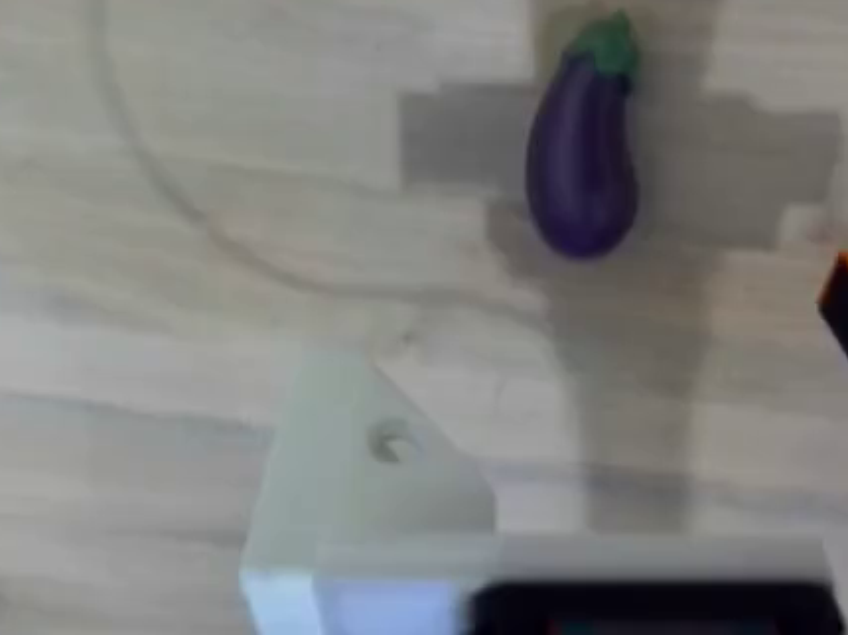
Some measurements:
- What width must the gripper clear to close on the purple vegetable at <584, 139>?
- 3.8 centimetres
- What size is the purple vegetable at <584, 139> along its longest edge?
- It comes to about 8.8 centimetres.
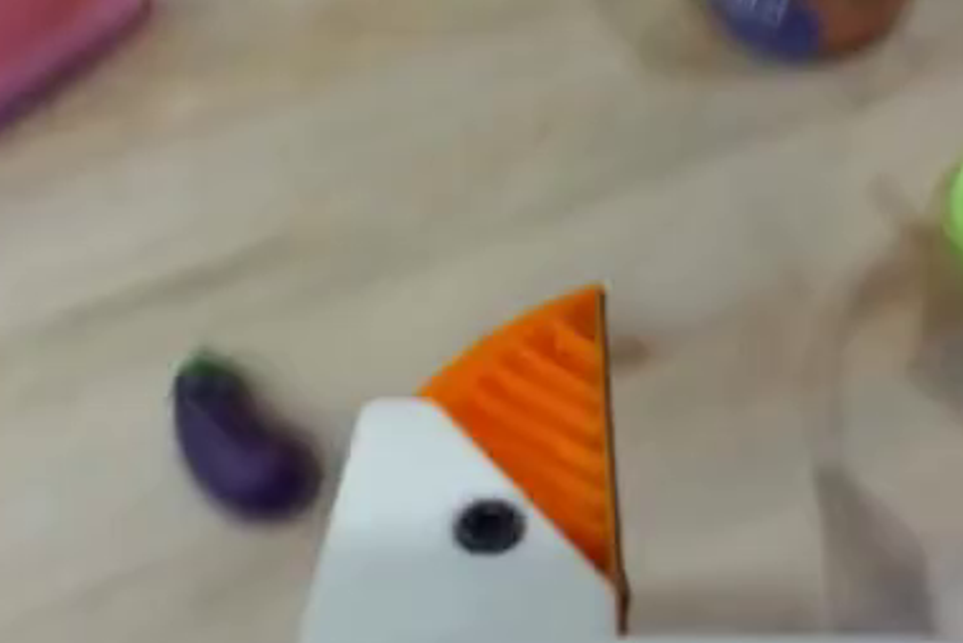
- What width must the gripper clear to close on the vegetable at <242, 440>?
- 4.6 centimetres
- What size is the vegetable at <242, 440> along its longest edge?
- It comes to about 8.4 centimetres.
